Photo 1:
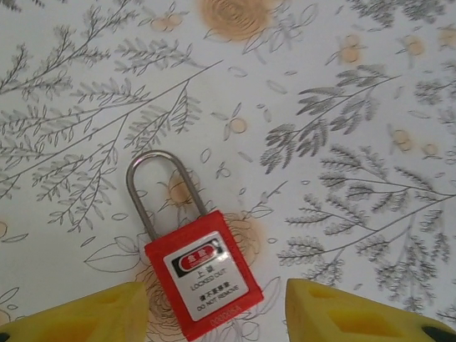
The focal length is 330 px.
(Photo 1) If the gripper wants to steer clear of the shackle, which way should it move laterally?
Right

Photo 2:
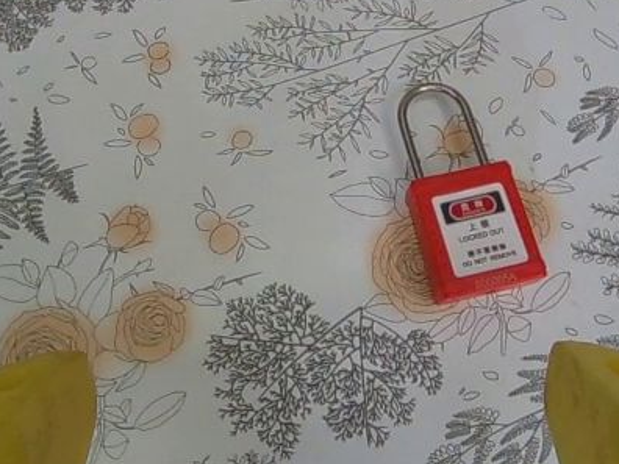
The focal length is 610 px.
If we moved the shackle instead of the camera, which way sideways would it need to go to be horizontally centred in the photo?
Left

